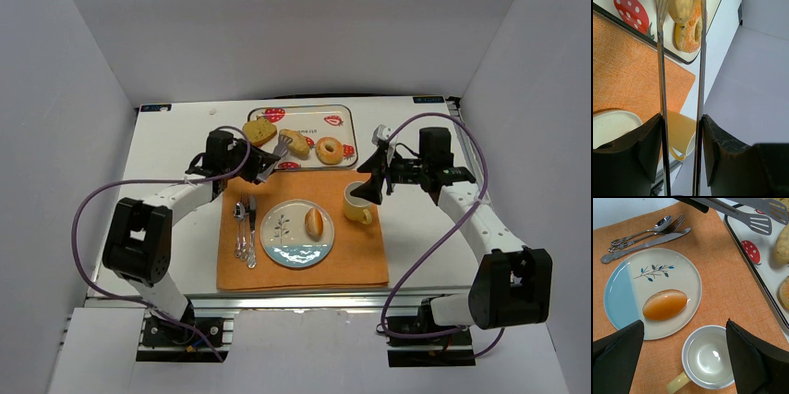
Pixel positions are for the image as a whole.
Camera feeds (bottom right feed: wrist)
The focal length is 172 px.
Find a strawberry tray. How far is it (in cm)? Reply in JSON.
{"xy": [770, 270], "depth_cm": 37.0}
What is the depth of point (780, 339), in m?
0.30
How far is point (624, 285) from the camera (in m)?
0.37
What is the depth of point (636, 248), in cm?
40.8
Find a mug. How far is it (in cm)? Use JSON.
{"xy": [708, 358], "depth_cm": 25.0}
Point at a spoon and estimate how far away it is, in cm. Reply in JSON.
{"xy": [663, 222], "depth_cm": 41.3}
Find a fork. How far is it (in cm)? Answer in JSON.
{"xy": [672, 227], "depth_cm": 41.9}
